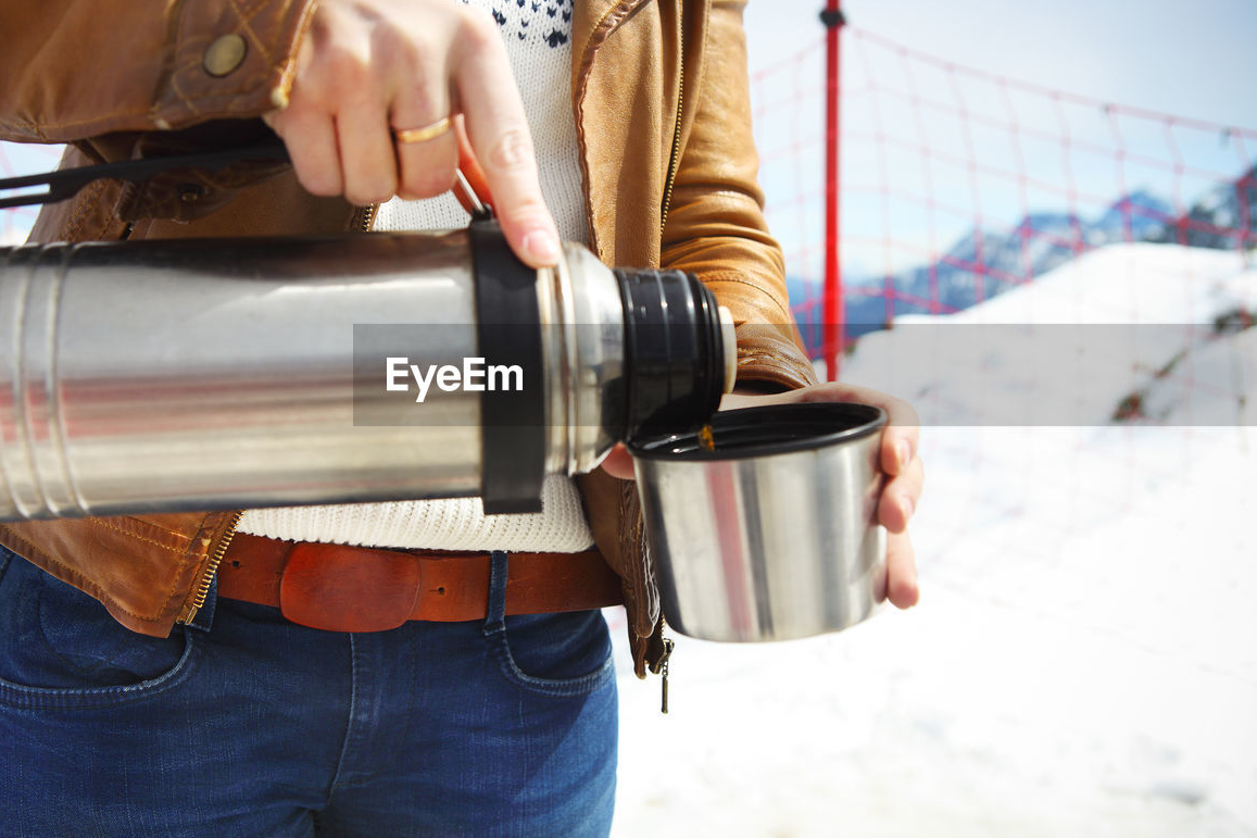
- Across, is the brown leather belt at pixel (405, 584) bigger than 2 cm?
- Yes.
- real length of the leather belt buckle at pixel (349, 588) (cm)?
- Approx. 7.4 cm.
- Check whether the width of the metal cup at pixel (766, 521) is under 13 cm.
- Yes.
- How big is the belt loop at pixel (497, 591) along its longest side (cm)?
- Approx. 4.7 cm.
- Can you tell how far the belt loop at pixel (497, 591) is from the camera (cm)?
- Approx. 61.2 cm.
